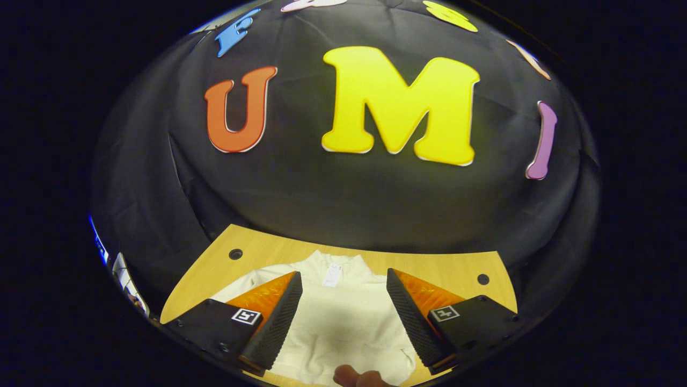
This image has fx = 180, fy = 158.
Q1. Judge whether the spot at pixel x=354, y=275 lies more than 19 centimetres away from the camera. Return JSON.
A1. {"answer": true}

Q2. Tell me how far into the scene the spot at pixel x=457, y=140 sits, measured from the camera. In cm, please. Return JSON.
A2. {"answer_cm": 31.3}

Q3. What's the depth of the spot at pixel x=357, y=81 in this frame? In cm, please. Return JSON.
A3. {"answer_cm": 28.8}

